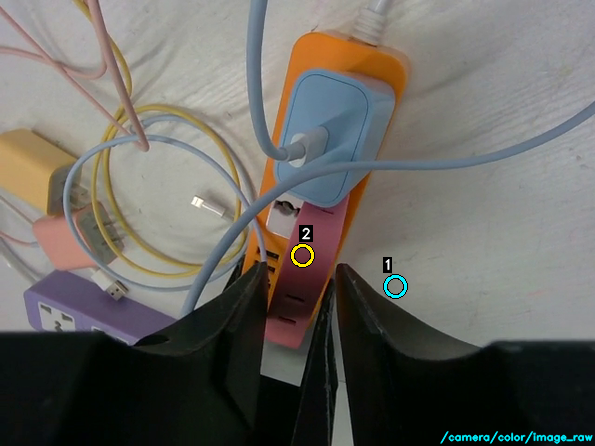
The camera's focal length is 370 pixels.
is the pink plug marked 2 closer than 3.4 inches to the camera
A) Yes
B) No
B
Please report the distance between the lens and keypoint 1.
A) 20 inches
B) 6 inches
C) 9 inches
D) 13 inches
C
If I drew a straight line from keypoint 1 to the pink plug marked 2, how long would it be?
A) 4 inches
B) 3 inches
A
